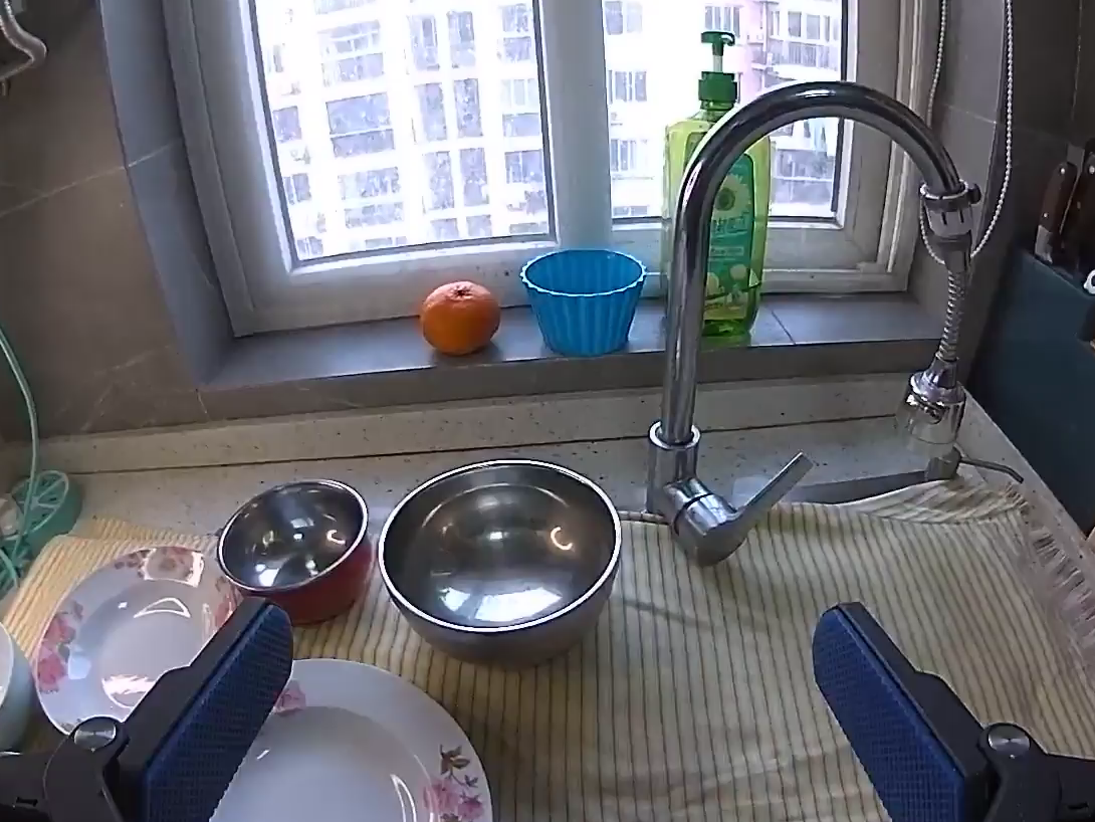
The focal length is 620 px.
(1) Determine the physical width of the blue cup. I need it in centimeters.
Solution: Approximately 9.2 cm
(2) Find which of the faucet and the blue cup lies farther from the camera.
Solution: The blue cup
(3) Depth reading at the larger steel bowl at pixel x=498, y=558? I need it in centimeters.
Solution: Approximately 39.7 cm
